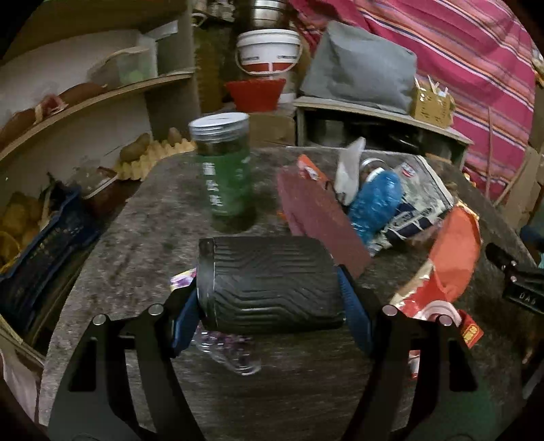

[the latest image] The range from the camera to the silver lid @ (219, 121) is 17.6 centimetres.
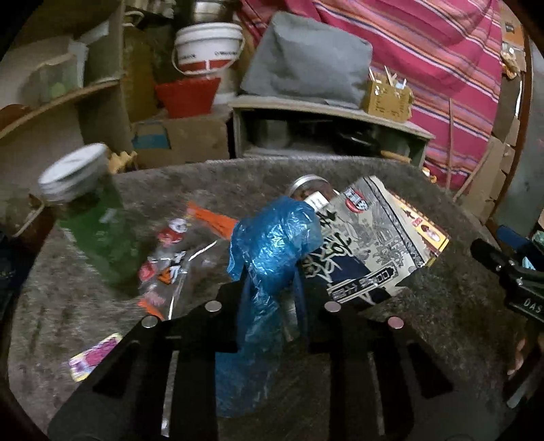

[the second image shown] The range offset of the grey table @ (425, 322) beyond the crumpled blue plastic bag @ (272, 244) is 2.0 centimetres.
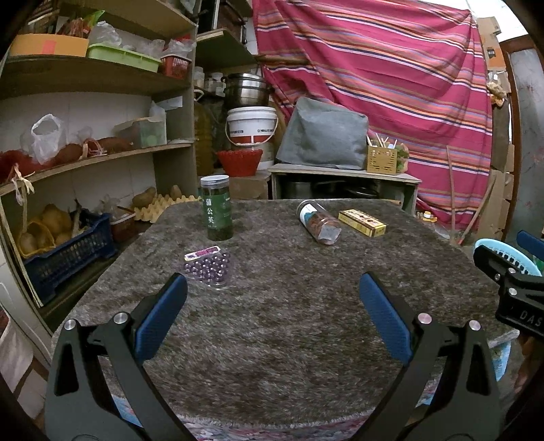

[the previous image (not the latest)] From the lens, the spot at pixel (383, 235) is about 12.7 centimetres away.
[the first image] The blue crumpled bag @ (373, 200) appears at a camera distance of 18.6 centimetres.
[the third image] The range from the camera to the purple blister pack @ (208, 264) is 32.3 centimetres.
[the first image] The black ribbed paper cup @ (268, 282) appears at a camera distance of 9.4 centimetres.
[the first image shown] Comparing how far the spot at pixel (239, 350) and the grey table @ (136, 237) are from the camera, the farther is the grey table @ (136, 237).
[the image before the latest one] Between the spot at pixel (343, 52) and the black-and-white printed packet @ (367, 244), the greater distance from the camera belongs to the spot at pixel (343, 52).
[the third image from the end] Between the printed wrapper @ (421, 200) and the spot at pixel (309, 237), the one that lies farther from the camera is the printed wrapper @ (421, 200).
